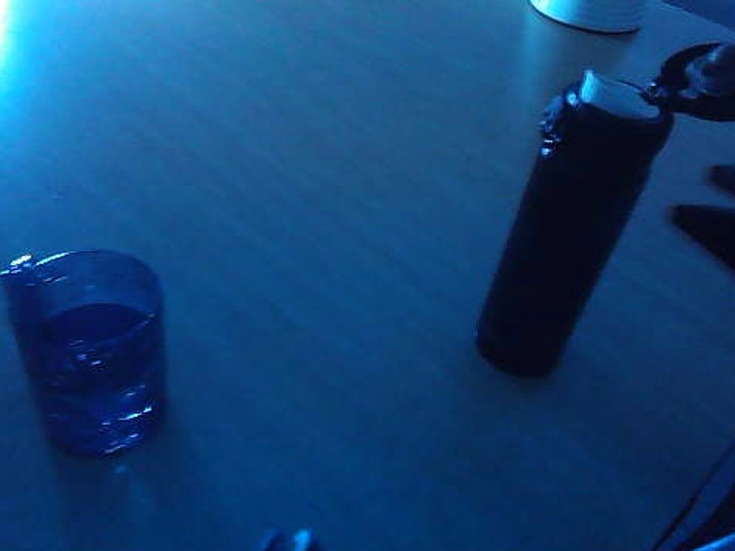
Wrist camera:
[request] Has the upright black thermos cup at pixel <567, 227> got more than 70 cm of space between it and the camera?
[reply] nope
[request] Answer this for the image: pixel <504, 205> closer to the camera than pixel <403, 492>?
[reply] nope
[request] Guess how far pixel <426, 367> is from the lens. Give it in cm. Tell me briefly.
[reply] 51.2 cm or so.
